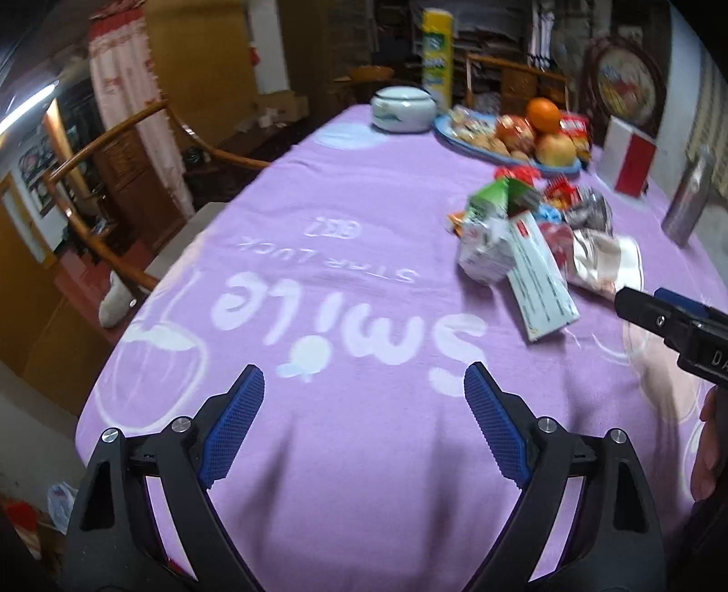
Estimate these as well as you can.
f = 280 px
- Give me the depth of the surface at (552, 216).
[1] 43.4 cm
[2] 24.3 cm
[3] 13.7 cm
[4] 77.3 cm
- [2] 24.3 cm
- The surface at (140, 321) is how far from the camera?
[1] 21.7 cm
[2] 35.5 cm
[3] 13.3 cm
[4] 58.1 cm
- [1] 21.7 cm
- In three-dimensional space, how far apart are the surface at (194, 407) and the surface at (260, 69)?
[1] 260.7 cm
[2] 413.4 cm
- [1] 260.7 cm
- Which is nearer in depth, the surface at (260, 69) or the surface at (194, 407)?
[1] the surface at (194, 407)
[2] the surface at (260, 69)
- [1] the surface at (194, 407)
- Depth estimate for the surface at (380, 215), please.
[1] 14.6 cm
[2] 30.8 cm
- [2] 30.8 cm
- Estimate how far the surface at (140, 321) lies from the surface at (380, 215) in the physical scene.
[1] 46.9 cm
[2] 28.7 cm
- [2] 28.7 cm
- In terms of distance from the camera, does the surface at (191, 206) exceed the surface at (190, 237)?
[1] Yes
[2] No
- [1] Yes
